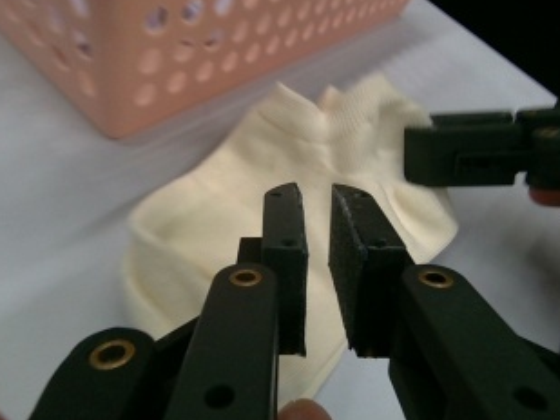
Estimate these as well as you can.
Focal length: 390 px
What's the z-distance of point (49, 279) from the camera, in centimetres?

12.2 centimetres

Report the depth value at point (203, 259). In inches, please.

5.0 inches

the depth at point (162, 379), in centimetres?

6.3 centimetres

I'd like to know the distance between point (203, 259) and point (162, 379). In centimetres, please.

6.5 centimetres

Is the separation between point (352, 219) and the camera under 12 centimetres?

yes

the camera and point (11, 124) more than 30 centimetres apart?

no

